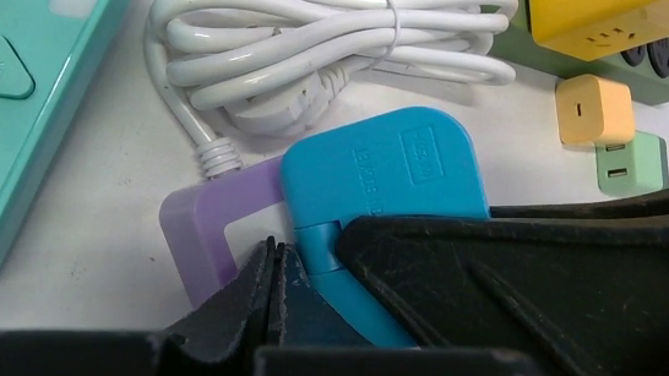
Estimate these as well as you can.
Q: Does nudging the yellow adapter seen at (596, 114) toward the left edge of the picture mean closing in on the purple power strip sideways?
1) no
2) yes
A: 2) yes
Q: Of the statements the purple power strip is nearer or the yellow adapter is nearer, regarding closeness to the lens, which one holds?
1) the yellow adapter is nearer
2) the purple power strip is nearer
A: 2) the purple power strip is nearer
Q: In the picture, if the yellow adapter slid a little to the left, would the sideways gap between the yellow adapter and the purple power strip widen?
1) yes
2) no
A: 2) no
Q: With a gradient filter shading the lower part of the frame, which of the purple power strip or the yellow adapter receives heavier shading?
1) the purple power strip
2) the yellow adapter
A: 1) the purple power strip
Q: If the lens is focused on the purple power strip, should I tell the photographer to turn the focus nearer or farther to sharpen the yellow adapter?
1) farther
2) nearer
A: 1) farther
